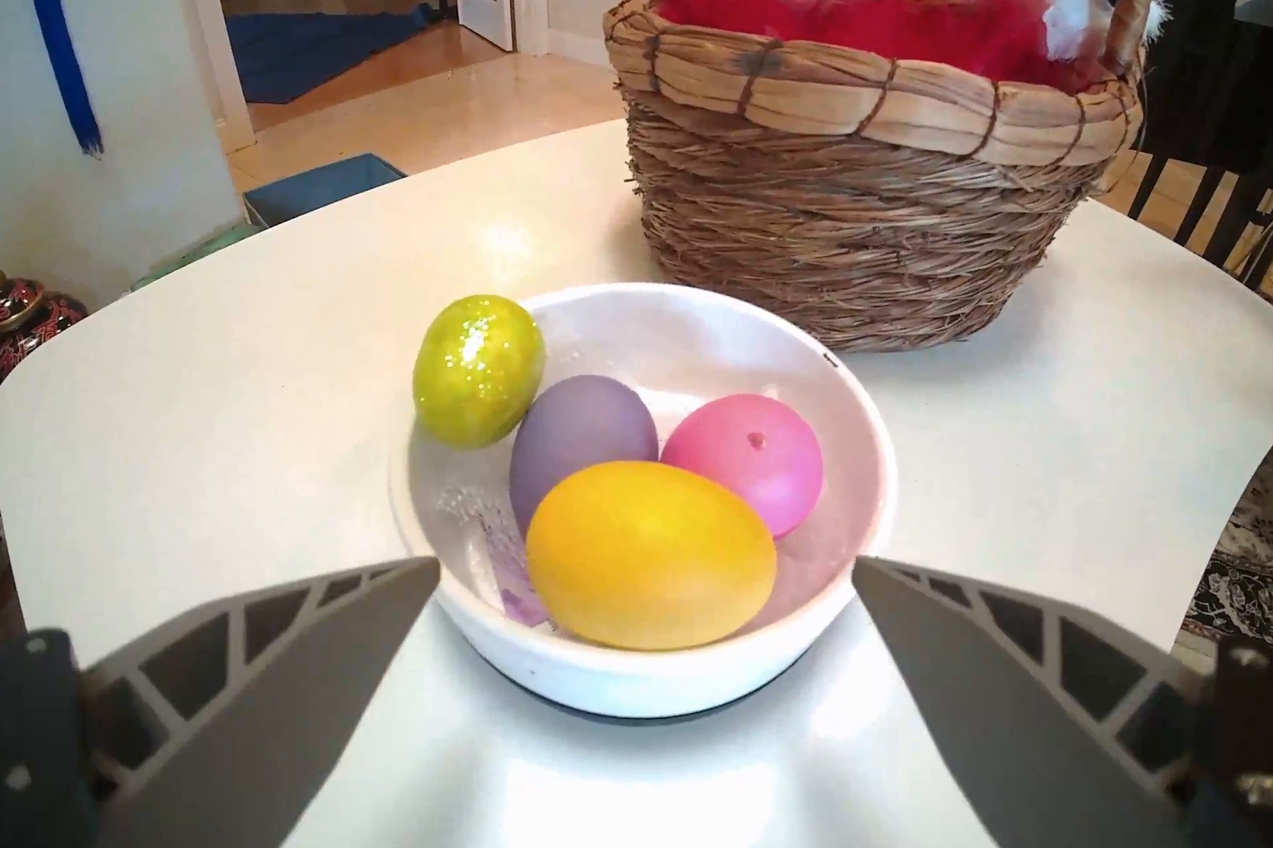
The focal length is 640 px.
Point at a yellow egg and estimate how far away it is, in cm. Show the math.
Location: (648, 556)
Edge pixels: (527, 556), (776, 556)
Apparent span = 776 - 527 = 249 px
Actual span: about 5.4 cm
Depth = focal length * actual span / apparent span = 640 * 5.4 / 249 = 13.9 cm
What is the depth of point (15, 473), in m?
0.214
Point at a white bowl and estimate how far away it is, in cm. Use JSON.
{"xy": [689, 347], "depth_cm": 23.1}
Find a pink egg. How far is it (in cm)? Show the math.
Location: (753, 447)
Edge pixels: (692, 412), (818, 496)
Apparent span = sqrt((818 - 692)^2 + (496 - 412)^2) = 151 px
Actual span: about 3.8 cm
Depth = focal length * actual span / apparent span = 640 * 3.8 / 151 = 16.1 cm
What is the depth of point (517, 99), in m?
2.767
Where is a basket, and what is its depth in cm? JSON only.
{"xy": [870, 197], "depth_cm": 22.7}
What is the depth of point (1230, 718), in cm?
4.8
